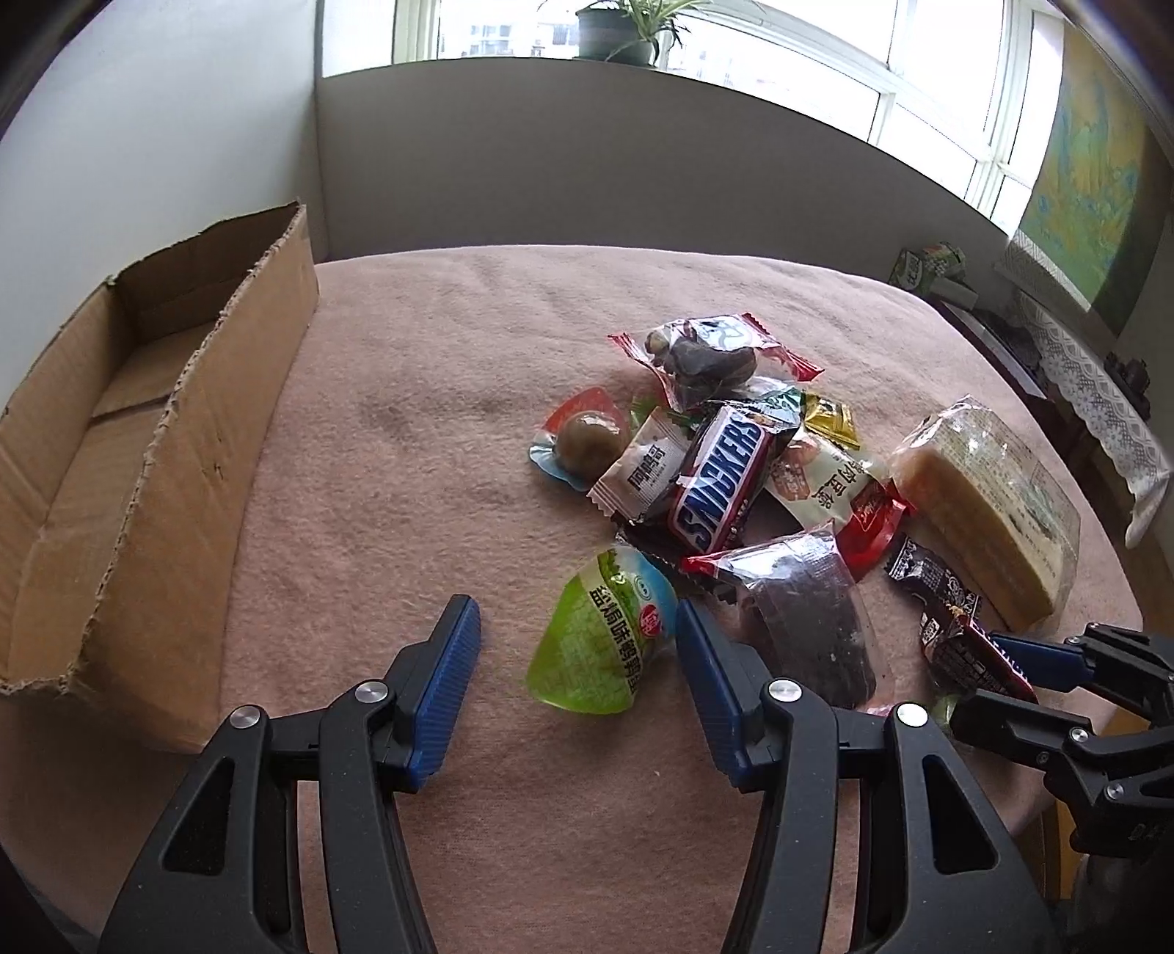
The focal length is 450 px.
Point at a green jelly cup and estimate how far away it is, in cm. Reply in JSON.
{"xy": [599, 639], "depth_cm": 9.9}
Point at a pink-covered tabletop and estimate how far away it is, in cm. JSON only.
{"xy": [412, 412], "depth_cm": 17.3}
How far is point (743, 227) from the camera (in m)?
0.659
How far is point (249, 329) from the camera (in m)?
0.125
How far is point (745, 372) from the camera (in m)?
0.181
